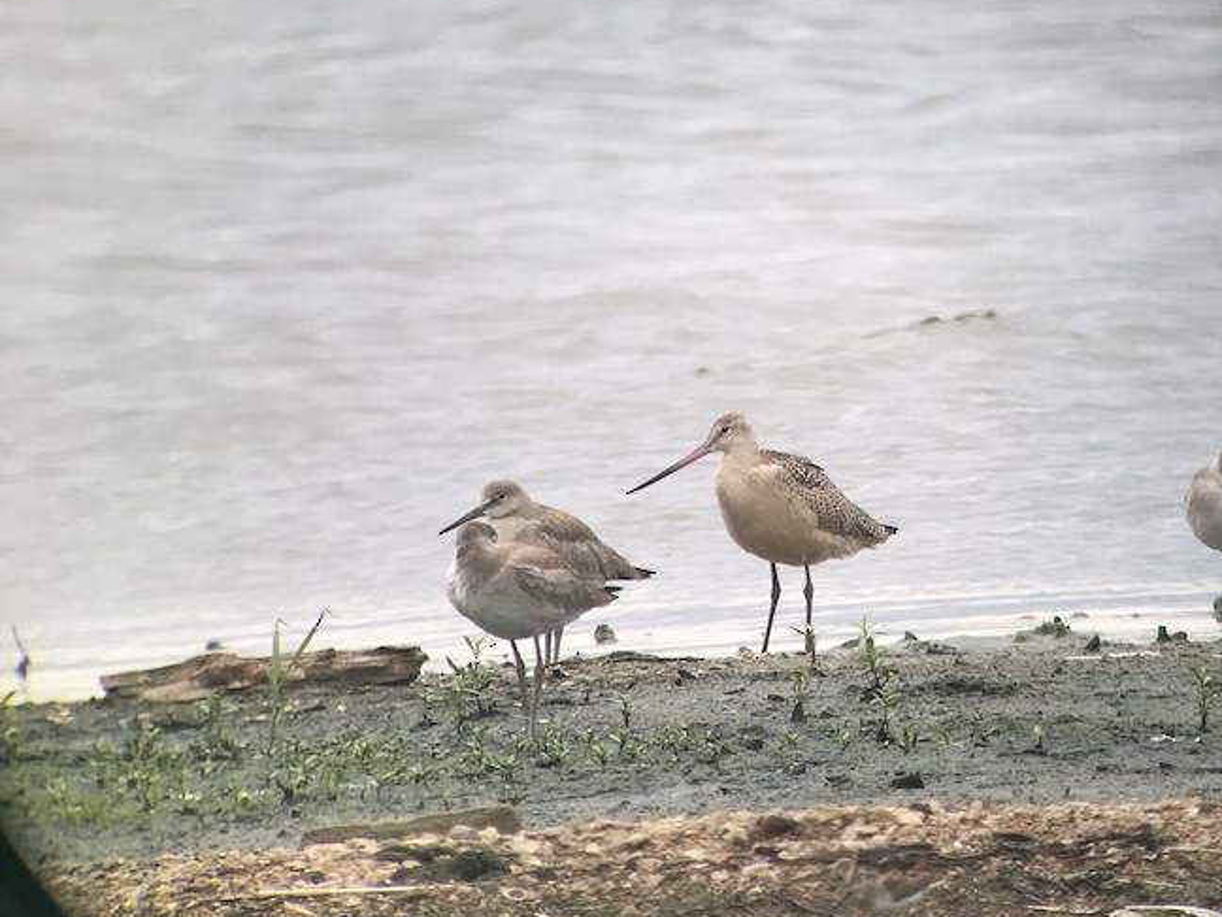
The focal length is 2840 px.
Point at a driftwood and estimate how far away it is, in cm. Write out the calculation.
Position in the image: (263, 670)
Edge pixels: (102, 683), (423, 661)
Span in the image = √((423 - 102)² + (683 - 661)²) = 322 px
Physical span ≈ 43.9 cm
Distance = focal length × physical span / span in the image = 2840 × 43.9 / 322 = 387.2 cm
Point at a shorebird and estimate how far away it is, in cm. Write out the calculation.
Position in the image: (779, 510)
Edge pixels: (704, 440), (842, 559)
Span in the image = √((842 - 704)² + (559 - 440)²) = 182 px
Physical span ≈ 25.0 cm
Distance = focal length × physical span / span in the image = 2840 × 25.0 / 182 = 390.1 cm
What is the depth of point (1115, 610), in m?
3.918
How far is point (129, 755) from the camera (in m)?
3.759
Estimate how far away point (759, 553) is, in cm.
386.9
